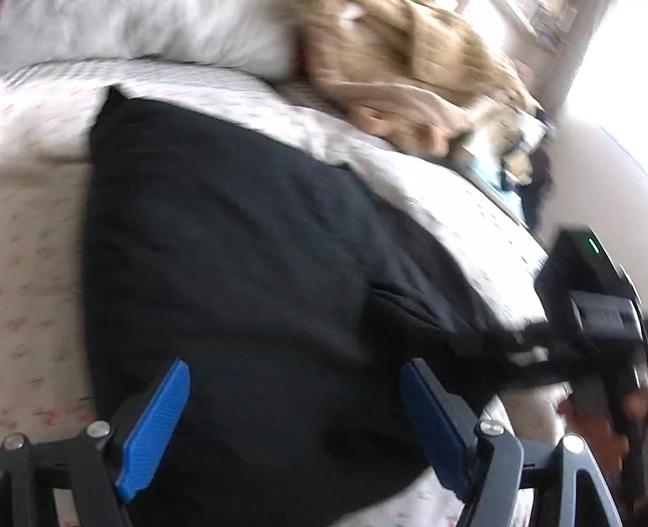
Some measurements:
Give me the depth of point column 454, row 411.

Looks like 0.081 meters.

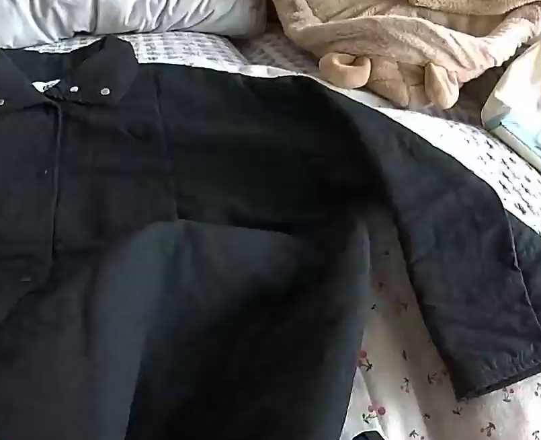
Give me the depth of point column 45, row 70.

Looks like 0.490 meters.

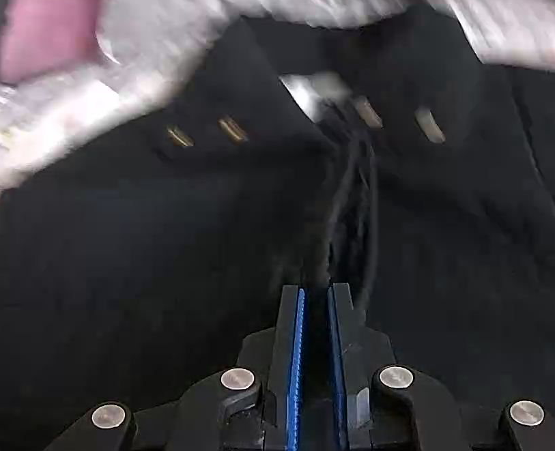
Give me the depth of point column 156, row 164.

Looks like 0.309 meters.

